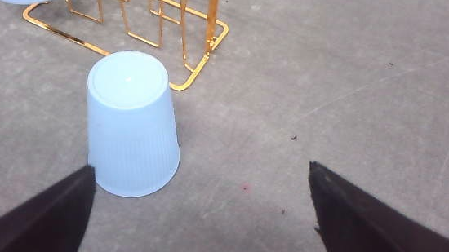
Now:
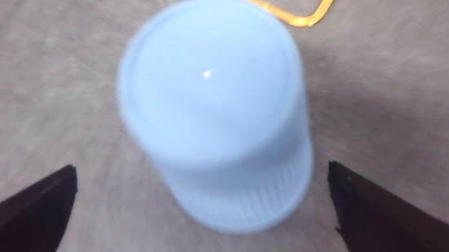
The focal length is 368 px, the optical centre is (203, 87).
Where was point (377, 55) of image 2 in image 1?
[217, 106]
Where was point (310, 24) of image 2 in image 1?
[182, 89]
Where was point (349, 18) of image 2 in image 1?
[203, 86]
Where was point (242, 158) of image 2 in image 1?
[139, 109]
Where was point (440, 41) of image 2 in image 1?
[248, 100]
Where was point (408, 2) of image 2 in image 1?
[233, 81]
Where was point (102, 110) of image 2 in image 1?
[45, 133]
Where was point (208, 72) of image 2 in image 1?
[127, 77]
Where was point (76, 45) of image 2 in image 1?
[28, 94]
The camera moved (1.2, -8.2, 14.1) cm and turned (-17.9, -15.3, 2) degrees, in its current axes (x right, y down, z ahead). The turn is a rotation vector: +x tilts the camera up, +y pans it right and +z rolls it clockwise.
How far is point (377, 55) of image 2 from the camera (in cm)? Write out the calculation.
Same point in image 1: (217, 106)
Lens distortion: small
Without the rotation = (217, 106) rotated by (17.9, 15.3, -2) degrees = (321, -16)
Shift in y = -16 − 55 = -71 px
Pixels from centre = -16 − 87 = -103 px
Depth = (focal length × move down − pixels from centre × move ahead) ÷ shift = (368 × (-8.2) − (-103) × 14.1) ÷ (-71) = (-3017.6 − (-1452.3)) ÷ (-71) = -1565.3 ÷ (-71) = 22.0 cm
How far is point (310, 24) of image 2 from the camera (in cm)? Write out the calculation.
Same point in image 1: (182, 89)
Lens distortion: small
Without the rotation = (182, 89) rotated by (17.9, 15.3, -2) degrees = (282, -33)
Shift in y = -33 − 24 = -57 px
Pixels from centre = -33 − 87 = -120 px
Depth = (focal length × move down − pixels from centre × move ahead) ÷ shift = (368 × (-8.2) − (-120) × 14.1) ÷ (-57) = (-3017.6 − (-1692)) ÷ (-57) = -1325.6 ÷ (-57) = 23.3 cm
